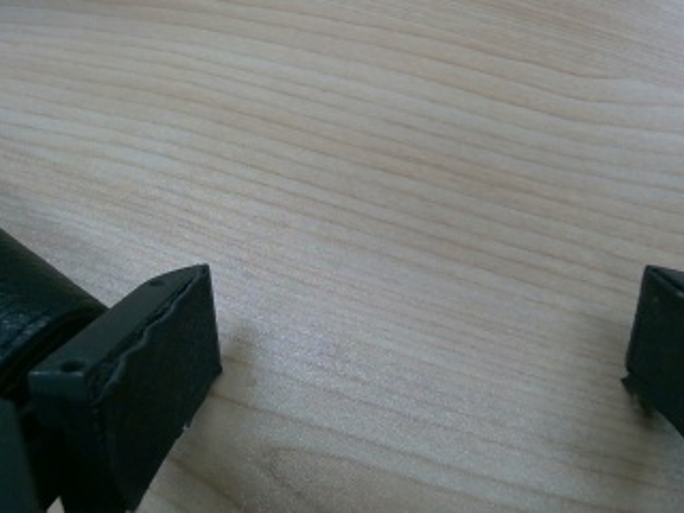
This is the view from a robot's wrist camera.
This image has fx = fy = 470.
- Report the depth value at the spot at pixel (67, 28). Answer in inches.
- 6.2in
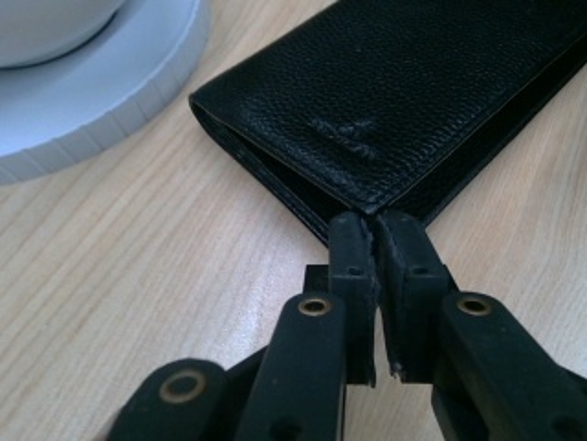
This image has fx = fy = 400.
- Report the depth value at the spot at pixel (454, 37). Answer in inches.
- 5.4in
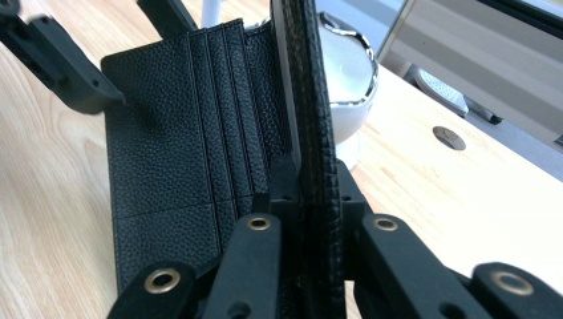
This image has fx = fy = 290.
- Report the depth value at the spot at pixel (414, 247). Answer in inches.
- 2.5in
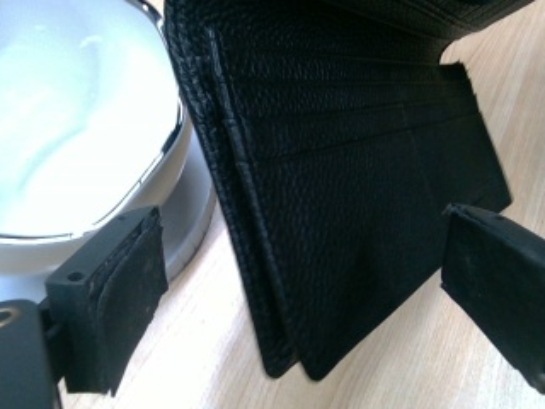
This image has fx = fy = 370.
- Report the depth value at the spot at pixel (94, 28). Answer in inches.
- 7.1in
